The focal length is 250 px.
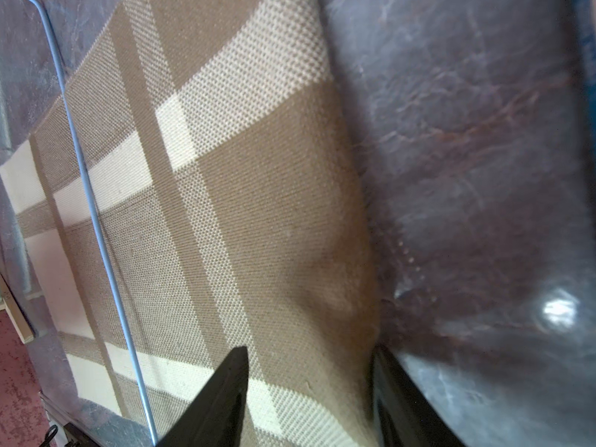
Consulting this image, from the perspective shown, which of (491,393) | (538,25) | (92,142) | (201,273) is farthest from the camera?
(92,142)

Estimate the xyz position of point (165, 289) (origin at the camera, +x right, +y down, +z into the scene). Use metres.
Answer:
(-0.090, 0.041, 0.174)

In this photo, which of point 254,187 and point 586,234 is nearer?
point 586,234

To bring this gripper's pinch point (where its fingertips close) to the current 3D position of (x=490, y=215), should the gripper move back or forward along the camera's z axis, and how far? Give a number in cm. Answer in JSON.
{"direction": "back", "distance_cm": 2.1}

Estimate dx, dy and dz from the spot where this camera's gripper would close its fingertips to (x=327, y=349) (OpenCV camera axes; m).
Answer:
(0.009, 0.000, 0.010)

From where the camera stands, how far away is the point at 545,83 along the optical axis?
62 millimetres

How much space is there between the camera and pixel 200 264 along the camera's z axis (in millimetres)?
147

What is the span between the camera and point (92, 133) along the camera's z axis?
0.18 metres

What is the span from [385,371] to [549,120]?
81mm

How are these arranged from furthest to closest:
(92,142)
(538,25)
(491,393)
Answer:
(92,142), (491,393), (538,25)

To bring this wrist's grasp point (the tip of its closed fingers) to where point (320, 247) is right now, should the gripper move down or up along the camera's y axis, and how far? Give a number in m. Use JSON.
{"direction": "up", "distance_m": 0.041}

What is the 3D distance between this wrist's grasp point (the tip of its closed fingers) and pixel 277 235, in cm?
4.8

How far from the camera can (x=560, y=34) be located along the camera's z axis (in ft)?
0.19

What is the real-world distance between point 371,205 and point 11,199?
18.02 inches

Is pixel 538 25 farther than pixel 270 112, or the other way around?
pixel 270 112

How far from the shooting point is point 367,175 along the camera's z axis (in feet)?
0.30

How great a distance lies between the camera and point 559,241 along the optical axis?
6.7 cm

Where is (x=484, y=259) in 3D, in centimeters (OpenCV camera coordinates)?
(5.9, 1.1, 7.8)

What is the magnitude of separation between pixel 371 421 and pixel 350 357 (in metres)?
0.03

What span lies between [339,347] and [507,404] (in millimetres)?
58

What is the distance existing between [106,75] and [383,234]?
18.3 cm

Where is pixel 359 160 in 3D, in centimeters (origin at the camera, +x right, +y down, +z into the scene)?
(2.3, -2.2, 9.3)

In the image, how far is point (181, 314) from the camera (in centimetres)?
17.0

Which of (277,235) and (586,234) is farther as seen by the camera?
(277,235)

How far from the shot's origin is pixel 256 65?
9.4 centimetres

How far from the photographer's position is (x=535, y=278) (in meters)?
0.07

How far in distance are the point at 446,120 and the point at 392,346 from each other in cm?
8.1
